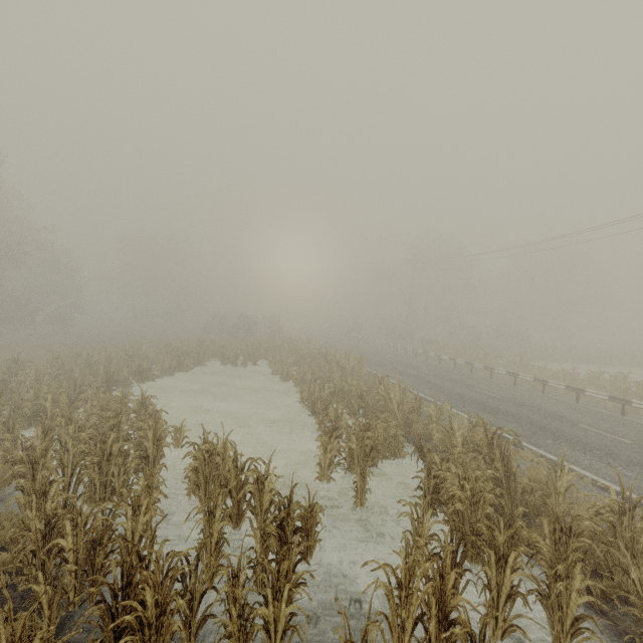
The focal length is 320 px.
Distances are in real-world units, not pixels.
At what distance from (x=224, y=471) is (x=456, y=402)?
40.9ft

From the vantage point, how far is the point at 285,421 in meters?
15.3

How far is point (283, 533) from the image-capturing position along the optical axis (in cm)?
576

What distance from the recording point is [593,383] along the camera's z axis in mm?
19328

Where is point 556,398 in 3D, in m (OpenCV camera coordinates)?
(12.68, 4.15, 17.38)

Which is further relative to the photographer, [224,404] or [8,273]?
[8,273]

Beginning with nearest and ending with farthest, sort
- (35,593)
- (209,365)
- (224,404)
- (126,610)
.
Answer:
(126,610) → (35,593) → (224,404) → (209,365)

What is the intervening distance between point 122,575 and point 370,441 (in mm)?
6938

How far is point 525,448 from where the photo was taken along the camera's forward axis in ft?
34.5

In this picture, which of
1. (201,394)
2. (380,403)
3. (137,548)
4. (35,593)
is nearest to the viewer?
(137,548)

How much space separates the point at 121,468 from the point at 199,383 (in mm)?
14957

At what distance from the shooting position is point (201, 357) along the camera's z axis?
25.5 metres

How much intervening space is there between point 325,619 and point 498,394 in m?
15.6

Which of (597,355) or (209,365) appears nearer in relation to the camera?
(209,365)

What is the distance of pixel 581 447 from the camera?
10.7 metres

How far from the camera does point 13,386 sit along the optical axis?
47.3 ft

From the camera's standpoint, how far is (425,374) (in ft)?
73.6

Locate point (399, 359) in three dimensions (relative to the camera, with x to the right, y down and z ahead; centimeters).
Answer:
(708, 343, 2925)
